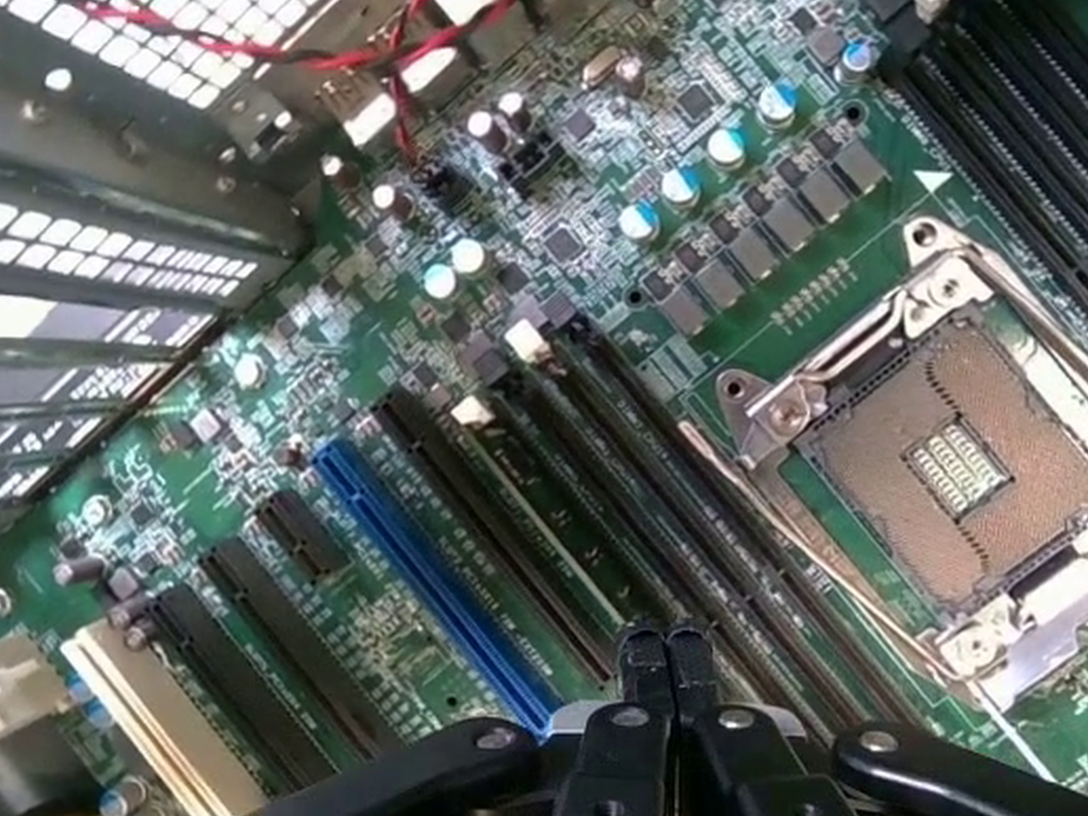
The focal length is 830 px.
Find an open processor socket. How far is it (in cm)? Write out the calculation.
Location: (960, 464)
Opposite edges: (883, 546), (1087, 353)
Size in the image = sqrt((1087 - 883)**2 + (546 - 353)**2) = 281 px
Actual size ~ 6.3 cm
Depth = focal length * actual size / size in the image = 830 * 6.3 / 281 = 18.6 cm
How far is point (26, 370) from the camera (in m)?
0.172
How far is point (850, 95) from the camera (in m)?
0.193
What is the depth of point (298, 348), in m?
0.213
